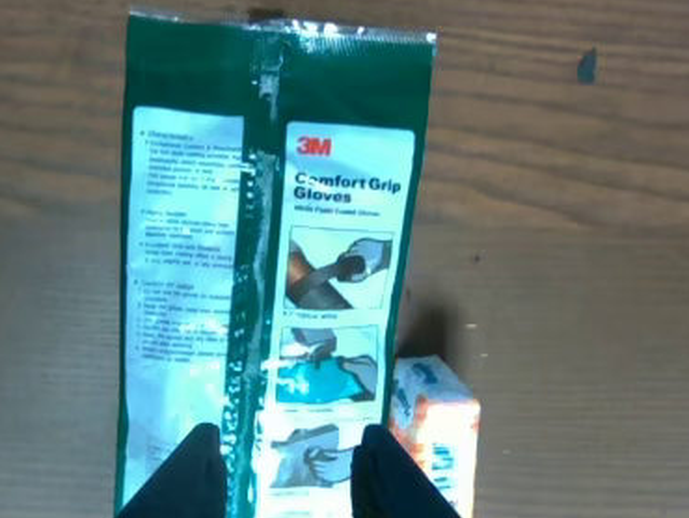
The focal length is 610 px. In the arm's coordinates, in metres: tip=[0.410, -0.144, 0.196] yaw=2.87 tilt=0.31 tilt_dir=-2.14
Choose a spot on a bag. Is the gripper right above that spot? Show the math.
Bag: pixel (276, 105)
Going straight down, the gripper lands at: (243, 248)
Offset right in the picture: about 0.015 m
Offset up in the picture: about 0.065 m
Picture right, in the arm's axes = (cos(yaw), sin(yaw)) = (cos(2.87), sin(2.87)) = (-0.963, 0.268)
Picture up, in the arm's axes = (-sin(yaw), cos(yaw)) = (-0.268, -0.963)
Move = offset right * picture right + offset up * picture up = 0.015 * (-0.963, 0.268) + 0.065 * (-0.268, -0.963) = (-0.032, -0.059) m
Target = tip + move = (0.410, -0.144) + (-0.032, -0.059) = (0.378, -0.203) m
Distance to move = sqrt((-0.032)^2 + (-0.059)^2) = 0.067 m
Lined up (within 0.02 m)? 0.067 >= 0.02, so no
